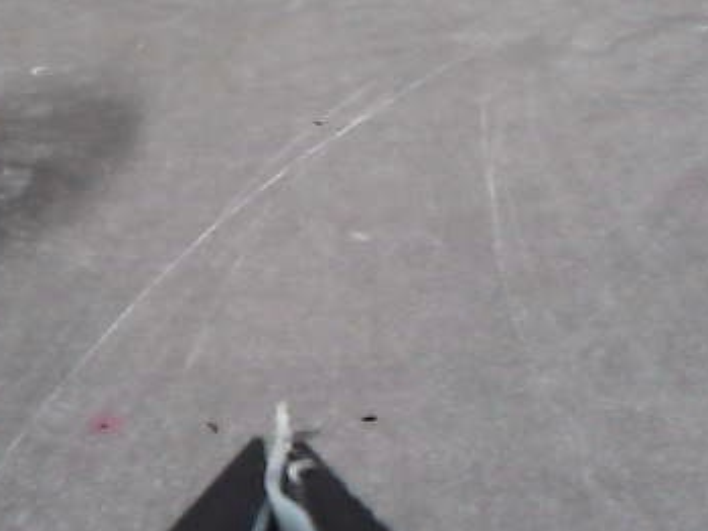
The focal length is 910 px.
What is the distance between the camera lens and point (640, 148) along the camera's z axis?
19.67 inches

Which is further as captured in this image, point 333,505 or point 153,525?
point 153,525

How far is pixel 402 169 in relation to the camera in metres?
0.473

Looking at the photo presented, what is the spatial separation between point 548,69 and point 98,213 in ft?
1.020

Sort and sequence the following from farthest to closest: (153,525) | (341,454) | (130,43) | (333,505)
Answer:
1. (130,43)
2. (341,454)
3. (153,525)
4. (333,505)

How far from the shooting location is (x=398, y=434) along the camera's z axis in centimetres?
30.6

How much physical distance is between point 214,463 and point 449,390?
0.089 metres

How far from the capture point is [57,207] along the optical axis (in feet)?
1.395

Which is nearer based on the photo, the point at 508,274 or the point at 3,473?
the point at 3,473

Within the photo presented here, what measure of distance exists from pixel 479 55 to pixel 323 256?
26.7cm

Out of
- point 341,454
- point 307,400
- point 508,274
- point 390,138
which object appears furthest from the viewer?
point 390,138

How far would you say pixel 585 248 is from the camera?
412mm

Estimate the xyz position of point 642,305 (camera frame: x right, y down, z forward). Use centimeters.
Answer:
(11.4, 1.6, 37.6)

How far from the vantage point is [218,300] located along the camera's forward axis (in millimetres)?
367

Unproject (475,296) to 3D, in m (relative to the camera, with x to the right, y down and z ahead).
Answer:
(0.049, 0.013, 0.376)

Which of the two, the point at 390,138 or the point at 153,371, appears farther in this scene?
the point at 390,138

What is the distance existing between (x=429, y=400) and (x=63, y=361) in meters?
0.134

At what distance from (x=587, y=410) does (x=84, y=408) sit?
17.3 cm

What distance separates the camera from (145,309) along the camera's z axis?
0.360 meters

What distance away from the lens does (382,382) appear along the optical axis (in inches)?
12.93

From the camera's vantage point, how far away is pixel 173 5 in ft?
2.268

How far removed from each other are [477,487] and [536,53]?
397 mm

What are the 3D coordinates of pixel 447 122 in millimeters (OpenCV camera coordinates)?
(52, -80, 521)
